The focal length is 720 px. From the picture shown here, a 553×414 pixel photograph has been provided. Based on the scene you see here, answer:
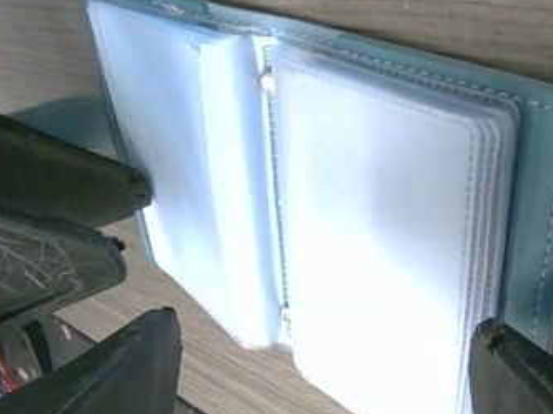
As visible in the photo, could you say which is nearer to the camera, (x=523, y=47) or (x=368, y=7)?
(x=523, y=47)

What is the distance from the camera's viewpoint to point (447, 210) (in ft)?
0.459

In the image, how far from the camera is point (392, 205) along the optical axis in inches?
5.92

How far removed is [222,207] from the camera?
7.79 inches

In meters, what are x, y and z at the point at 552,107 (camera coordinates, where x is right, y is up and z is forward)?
(0.048, 0.017, 0.123)

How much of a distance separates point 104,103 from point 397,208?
128 millimetres

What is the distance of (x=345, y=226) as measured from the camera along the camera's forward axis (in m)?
0.164

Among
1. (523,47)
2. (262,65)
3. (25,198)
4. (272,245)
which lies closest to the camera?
(523,47)

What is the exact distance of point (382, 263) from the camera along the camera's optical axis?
0.524ft

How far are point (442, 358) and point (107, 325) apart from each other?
215 millimetres

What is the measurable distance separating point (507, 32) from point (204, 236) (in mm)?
115

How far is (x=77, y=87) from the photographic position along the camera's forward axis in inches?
10.18

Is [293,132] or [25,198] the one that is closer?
[293,132]

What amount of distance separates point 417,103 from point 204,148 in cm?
7.5

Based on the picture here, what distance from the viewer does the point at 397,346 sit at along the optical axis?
0.167 metres

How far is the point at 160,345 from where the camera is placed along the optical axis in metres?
0.135

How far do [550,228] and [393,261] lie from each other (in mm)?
36

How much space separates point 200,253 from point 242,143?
0.161ft

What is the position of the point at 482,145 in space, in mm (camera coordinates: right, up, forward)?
(37, 11, 128)

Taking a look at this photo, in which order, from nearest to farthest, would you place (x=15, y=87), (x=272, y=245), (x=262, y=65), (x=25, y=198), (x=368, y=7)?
(x=368, y=7)
(x=262, y=65)
(x=272, y=245)
(x=25, y=198)
(x=15, y=87)

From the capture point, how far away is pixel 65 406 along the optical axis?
9.5 centimetres

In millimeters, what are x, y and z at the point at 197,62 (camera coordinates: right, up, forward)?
(-19, 35, 179)

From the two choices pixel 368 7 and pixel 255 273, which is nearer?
pixel 368 7
